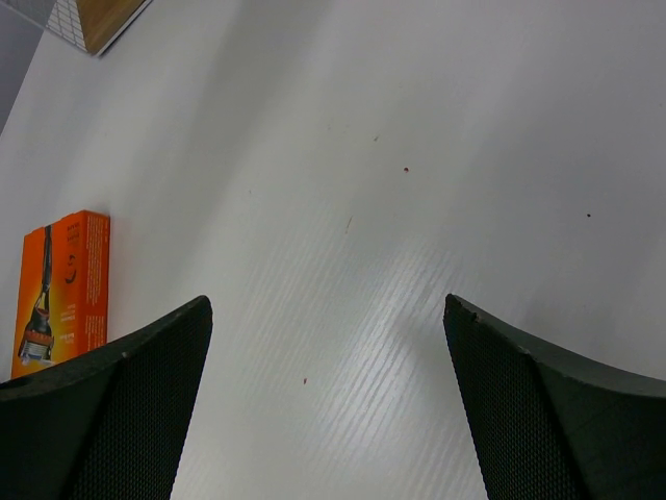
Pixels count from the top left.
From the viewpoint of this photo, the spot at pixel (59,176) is 42.6 cm away.
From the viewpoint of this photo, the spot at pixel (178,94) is 34.8 cm away.
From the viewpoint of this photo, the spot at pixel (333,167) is 25.8 cm away.
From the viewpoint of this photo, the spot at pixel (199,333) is 13.5 cm away.
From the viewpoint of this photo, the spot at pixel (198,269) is 30.1 cm away.
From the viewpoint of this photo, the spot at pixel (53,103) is 46.0 cm away.
